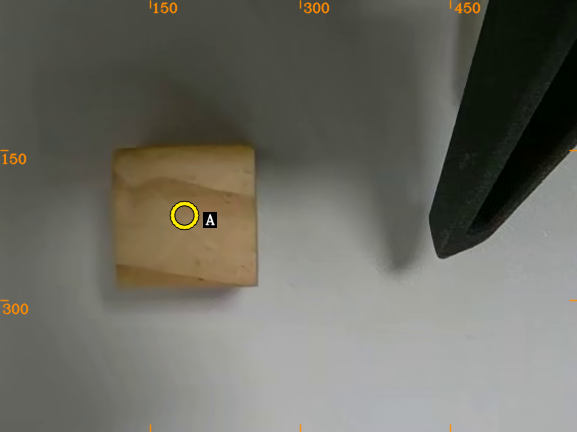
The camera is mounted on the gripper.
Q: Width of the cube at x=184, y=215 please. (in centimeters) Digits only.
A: 2.8
